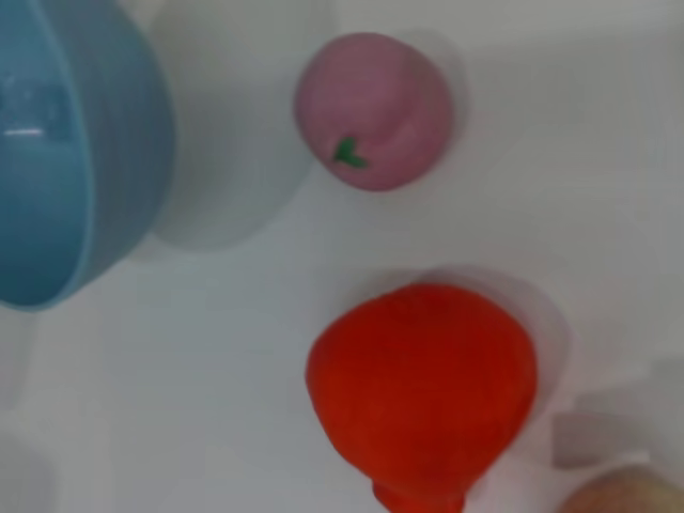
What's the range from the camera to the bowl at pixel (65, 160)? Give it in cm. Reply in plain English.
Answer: 32.9 cm or so.
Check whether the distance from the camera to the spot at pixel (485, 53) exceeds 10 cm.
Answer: Yes.
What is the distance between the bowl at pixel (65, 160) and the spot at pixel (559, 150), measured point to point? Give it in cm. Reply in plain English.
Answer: Best guess: 23.7 cm.
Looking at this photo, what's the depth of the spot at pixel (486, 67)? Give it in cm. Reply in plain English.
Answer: Approximately 26.8 cm.
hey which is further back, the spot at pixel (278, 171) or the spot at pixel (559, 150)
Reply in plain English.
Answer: The spot at pixel (278, 171) is further.
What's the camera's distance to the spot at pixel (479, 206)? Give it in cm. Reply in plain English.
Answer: 26.4 cm from the camera.
